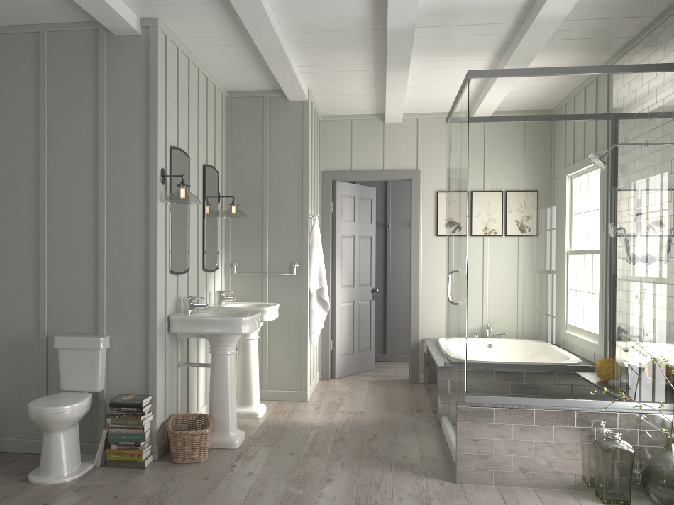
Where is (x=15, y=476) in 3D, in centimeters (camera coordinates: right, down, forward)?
(-186, 131, 350)

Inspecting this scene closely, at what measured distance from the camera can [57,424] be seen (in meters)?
3.44

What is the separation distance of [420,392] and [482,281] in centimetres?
268

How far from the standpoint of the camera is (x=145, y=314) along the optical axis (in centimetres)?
389

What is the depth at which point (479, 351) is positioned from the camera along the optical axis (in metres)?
3.65

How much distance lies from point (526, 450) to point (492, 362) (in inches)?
20.5

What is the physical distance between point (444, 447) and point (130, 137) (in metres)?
2.92

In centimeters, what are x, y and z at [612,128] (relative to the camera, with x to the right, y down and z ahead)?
(152, -69, 361)

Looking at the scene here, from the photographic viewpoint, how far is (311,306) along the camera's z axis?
225 inches

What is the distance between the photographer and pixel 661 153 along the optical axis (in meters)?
3.59

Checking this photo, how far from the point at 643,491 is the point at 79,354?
3.28 metres

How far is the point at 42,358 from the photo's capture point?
392 centimetres

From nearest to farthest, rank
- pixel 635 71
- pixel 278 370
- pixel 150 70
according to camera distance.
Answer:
pixel 635 71 → pixel 150 70 → pixel 278 370

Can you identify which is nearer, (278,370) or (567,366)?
(567,366)

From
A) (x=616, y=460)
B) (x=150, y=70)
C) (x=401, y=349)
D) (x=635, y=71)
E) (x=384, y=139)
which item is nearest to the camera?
(x=616, y=460)

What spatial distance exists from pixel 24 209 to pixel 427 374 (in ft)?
12.4

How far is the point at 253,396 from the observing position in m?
5.00

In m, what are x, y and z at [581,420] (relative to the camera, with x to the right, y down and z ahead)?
(1.35, 0.94, 3.56)

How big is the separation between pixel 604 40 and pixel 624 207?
1.48 meters

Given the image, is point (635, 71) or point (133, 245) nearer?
point (635, 71)

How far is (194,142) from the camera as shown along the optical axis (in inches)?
184

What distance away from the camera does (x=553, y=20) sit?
3796 mm

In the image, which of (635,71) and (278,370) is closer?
(635,71)
